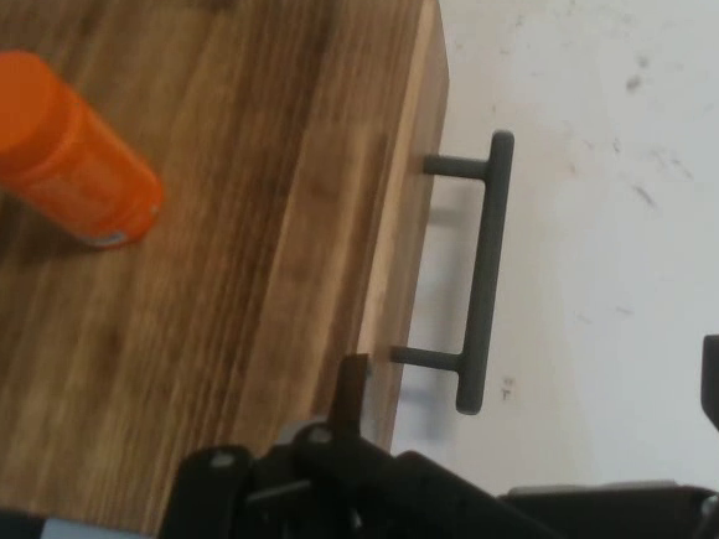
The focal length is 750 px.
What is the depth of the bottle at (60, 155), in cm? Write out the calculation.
Actual size ≈ 5.1 cm
Edge pixels: (21, 198), (98, 116)
Size in the image = √((98 - 21)² + (198 - 116)²) = 112 px
Depth = focal length · actual size / size in the image = 750 · 5.1 / 112 = 34.2 cm
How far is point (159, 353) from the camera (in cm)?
38.4
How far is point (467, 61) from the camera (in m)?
0.586
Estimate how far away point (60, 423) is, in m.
0.376
